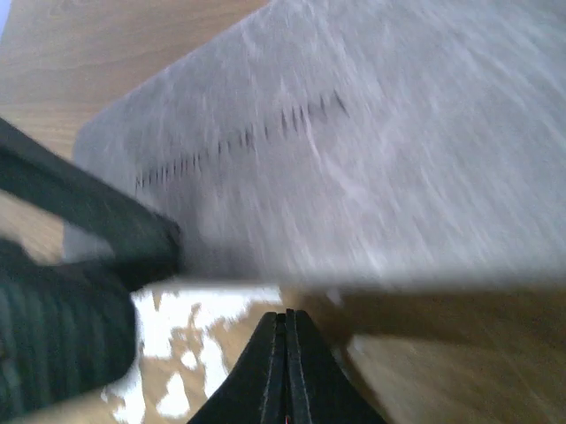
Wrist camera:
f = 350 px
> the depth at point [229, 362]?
Roughly 11.2 cm.
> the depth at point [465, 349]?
Roughly 7.4 cm.
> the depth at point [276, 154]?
Roughly 6.8 cm.
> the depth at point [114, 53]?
Roughly 21.0 cm.
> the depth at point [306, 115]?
Roughly 6.6 cm.
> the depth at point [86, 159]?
Roughly 12.0 cm.
